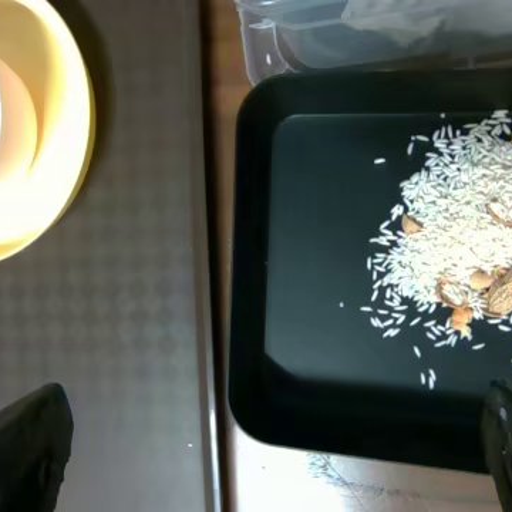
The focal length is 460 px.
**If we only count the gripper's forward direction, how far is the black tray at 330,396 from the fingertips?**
0.137 metres

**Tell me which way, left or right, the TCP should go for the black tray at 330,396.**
Right

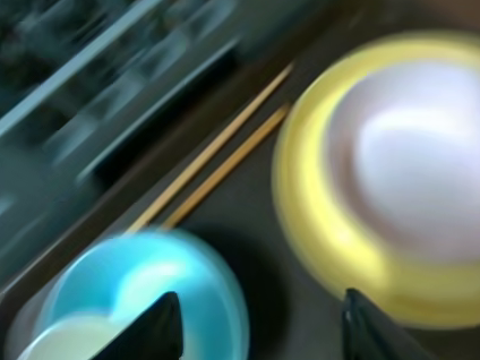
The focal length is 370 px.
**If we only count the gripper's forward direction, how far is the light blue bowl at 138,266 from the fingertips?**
0.123 metres

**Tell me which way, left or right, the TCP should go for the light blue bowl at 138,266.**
Left

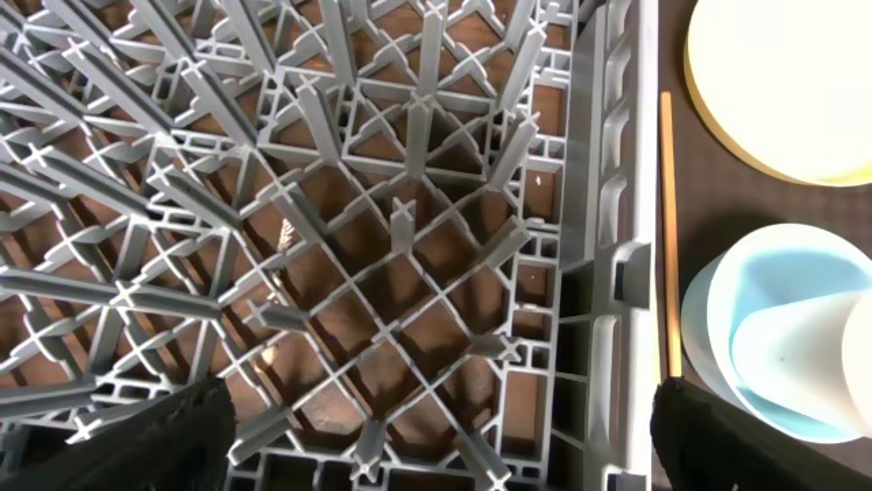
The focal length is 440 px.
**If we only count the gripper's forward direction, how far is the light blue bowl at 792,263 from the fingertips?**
0.166 metres

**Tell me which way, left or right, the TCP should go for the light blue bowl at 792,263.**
Right

